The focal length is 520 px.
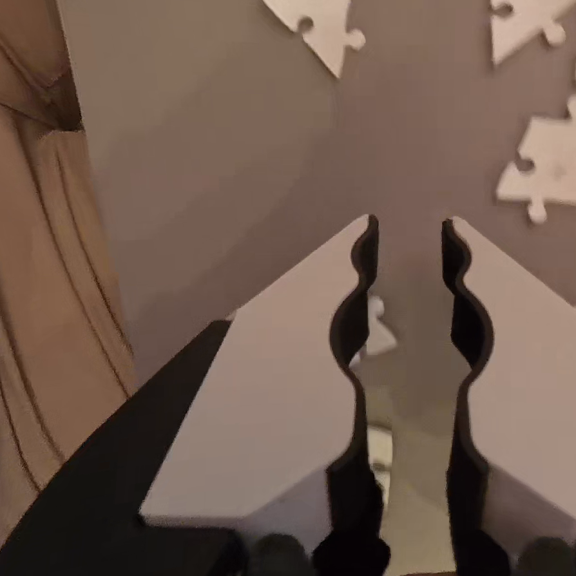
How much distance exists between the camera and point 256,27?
187 mm

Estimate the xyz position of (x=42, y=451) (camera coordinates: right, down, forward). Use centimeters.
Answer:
(-10.5, 7.4, 27.6)

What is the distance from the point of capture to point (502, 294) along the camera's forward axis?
95 mm

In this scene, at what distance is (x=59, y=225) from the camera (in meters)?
0.292

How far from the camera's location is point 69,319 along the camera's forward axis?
0.907ft

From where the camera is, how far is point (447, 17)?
0.159 meters

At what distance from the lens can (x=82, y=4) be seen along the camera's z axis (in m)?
0.215

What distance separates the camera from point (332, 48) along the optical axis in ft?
0.573

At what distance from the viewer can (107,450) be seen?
3.12 inches

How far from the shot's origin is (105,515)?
2.79 inches
